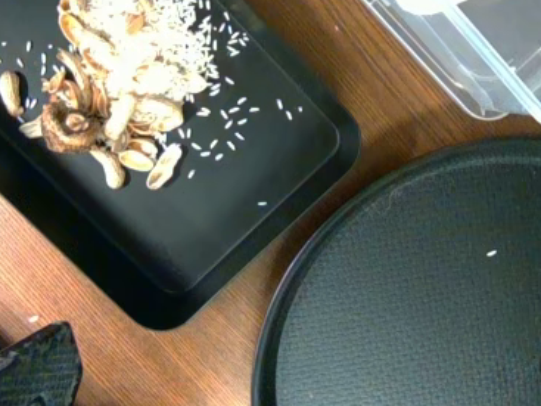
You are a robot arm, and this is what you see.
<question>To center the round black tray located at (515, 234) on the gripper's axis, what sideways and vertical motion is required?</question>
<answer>right by 14.3 cm and down by 11.6 cm</answer>
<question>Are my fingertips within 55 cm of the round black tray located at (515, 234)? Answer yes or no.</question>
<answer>yes</answer>
